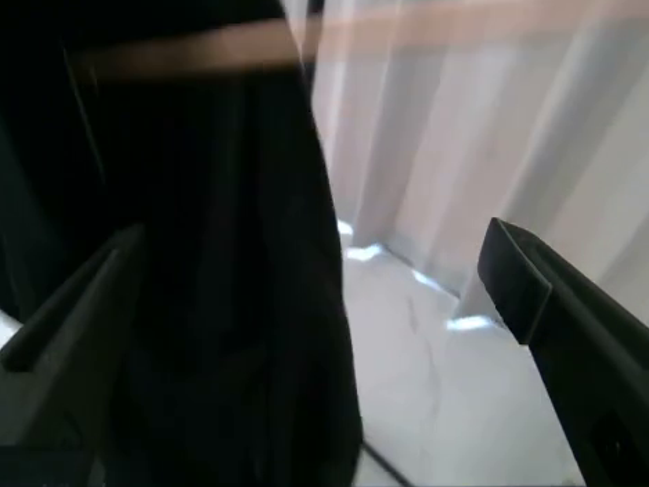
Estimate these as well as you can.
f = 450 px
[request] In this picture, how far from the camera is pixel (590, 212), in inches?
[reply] Around 43.1 in
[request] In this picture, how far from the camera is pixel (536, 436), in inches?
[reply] Around 46.8 in
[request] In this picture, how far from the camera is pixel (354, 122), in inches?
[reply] Around 54.6 in
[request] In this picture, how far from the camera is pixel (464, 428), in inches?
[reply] Around 46.6 in
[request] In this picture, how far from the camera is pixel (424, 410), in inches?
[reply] Around 47.3 in
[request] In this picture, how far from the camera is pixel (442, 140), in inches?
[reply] Around 50.1 in
